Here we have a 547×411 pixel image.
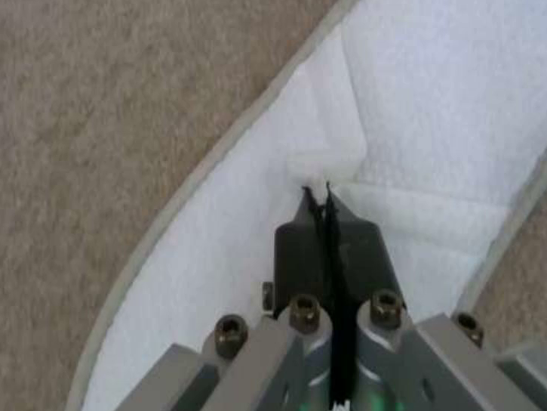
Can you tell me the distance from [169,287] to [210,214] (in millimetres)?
29

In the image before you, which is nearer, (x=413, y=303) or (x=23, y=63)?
(x=413, y=303)

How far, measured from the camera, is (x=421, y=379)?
76 mm

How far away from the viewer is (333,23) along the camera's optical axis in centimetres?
15.9

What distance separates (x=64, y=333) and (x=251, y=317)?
0.280 feet

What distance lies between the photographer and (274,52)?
163 mm

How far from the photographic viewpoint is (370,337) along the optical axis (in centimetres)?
8.7

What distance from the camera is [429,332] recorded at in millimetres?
77

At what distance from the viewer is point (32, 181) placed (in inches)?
7.00

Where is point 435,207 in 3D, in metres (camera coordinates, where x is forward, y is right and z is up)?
(0.134, 0.060, -0.001)

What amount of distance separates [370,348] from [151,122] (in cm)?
12.6

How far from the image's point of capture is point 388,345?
8.5 centimetres

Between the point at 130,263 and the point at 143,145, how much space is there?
4.0cm

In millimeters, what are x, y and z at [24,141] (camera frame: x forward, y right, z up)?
(182, -119, 23)

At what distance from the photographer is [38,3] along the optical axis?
0.192m

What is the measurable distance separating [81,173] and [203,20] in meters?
0.077

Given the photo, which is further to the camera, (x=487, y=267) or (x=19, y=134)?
(x=19, y=134)

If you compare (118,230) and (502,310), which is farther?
(118,230)

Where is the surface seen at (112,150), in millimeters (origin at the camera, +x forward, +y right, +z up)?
(172, -73, 19)

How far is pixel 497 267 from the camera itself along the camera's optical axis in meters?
0.133

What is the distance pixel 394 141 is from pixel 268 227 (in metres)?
0.056
